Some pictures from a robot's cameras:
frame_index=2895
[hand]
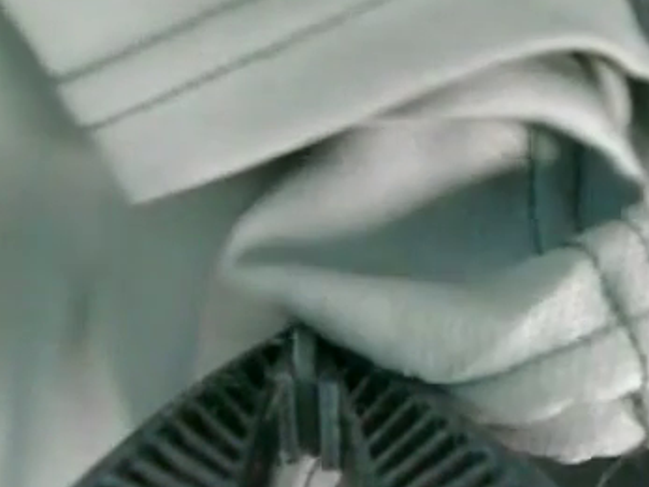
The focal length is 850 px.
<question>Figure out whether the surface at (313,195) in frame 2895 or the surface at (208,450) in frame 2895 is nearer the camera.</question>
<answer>the surface at (208,450) in frame 2895</answer>
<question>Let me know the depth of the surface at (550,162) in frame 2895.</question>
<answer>12.9 cm</answer>
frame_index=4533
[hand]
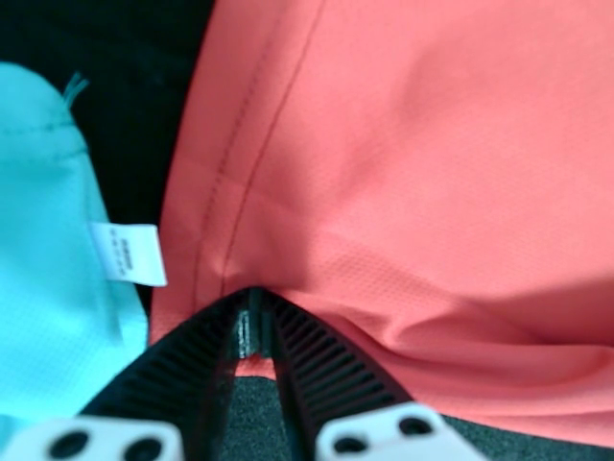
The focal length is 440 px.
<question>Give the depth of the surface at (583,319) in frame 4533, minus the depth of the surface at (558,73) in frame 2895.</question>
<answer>2.1 cm</answer>
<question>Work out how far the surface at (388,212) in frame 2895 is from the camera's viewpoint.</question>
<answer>13.1 cm</answer>
